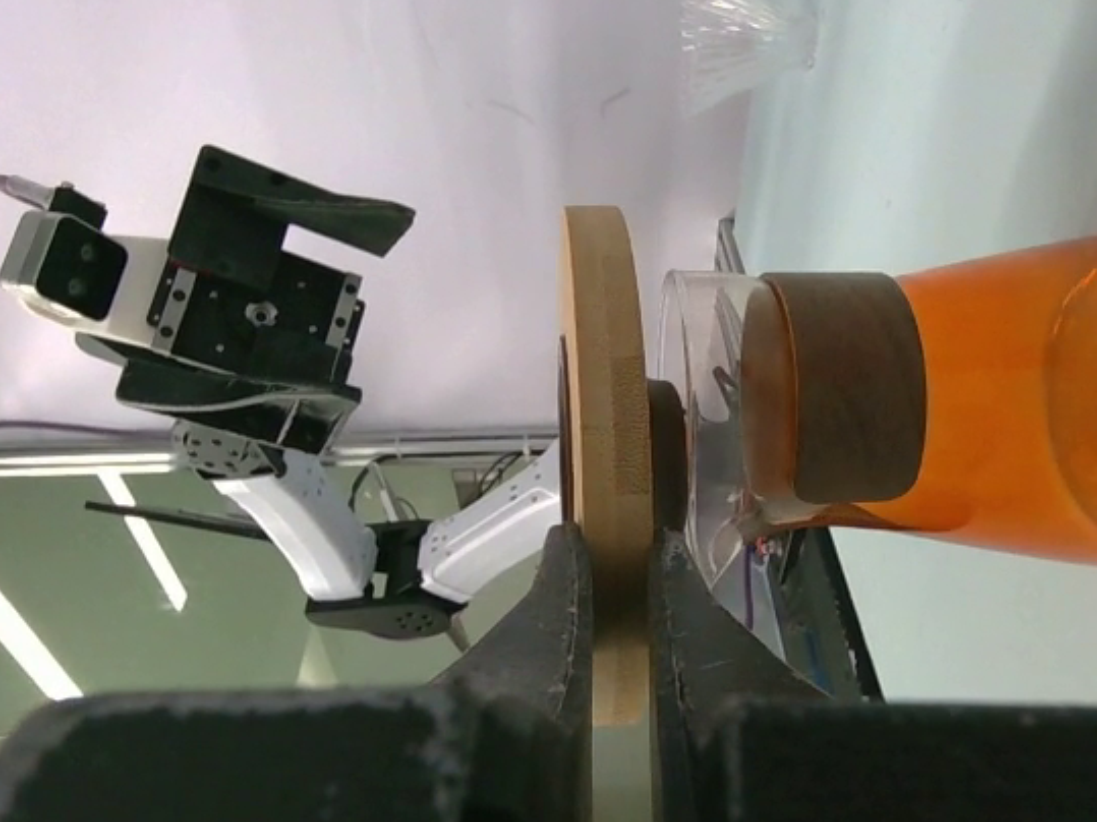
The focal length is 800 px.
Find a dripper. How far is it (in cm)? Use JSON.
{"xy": [739, 29], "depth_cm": 50.6}
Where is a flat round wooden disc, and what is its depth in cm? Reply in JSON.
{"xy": [591, 346], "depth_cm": 13.3}
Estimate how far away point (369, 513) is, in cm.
105.0
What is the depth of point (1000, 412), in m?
0.185
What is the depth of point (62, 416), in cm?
94.9
